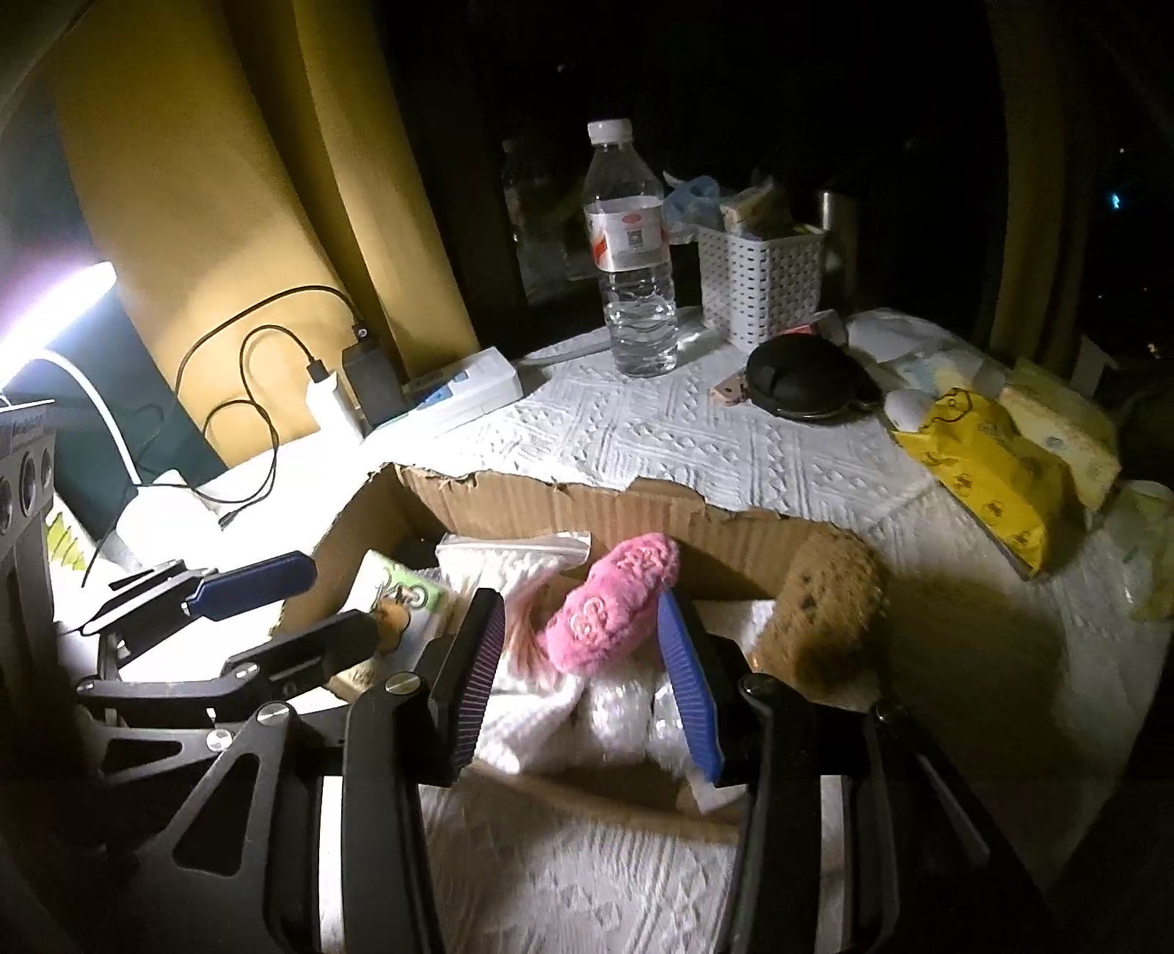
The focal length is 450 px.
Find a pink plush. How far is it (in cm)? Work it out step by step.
Location: (605, 617)
Edges: (587, 580), (648, 633)
Apparent size = sqrt((648 - 587)^2 + (633 - 580)^2) = 81 px
Actual size ≈ 3.4 cm
Depth = focal length * actual size / apparent size = 450 * 3.4 / 81 = 18.9 cm
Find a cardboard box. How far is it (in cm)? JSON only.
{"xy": [752, 555], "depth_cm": 19.4}
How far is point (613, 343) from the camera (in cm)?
38.9
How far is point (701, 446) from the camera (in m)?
0.319
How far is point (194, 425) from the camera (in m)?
0.340
